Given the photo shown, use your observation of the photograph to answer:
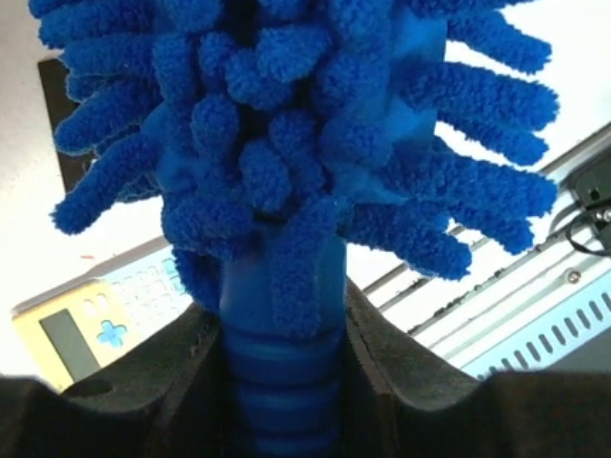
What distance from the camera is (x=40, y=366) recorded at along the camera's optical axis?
0.39 metres

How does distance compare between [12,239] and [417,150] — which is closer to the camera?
[417,150]

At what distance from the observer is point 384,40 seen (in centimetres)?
8.5

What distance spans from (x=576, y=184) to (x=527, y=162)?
1.124 ft

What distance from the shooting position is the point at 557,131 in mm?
395

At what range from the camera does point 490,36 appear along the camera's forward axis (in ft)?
0.32

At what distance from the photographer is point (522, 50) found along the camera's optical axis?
0.311 ft

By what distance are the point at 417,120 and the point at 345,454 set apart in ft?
0.21

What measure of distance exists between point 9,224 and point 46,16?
1.041 feet

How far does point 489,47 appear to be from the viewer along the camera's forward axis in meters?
0.10

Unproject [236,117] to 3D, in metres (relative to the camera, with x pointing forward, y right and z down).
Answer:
(0.089, -0.011, -0.018)

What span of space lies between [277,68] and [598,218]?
388mm

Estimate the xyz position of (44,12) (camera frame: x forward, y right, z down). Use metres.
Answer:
(0.104, -0.050, -0.042)

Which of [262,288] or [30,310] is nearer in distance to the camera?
[262,288]

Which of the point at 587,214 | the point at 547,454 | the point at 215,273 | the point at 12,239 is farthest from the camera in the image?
the point at 587,214

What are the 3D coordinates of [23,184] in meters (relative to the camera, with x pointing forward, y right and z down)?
(0.372, -0.192, -0.030)

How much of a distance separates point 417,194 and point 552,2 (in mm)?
353

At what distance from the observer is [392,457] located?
0.204 ft

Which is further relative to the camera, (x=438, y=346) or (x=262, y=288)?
(x=438, y=346)

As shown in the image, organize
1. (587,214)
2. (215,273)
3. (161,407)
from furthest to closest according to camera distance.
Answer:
(587,214), (215,273), (161,407)

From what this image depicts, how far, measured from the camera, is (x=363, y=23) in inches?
3.11

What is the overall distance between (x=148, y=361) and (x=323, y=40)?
0.06 m

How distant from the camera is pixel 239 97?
85 mm
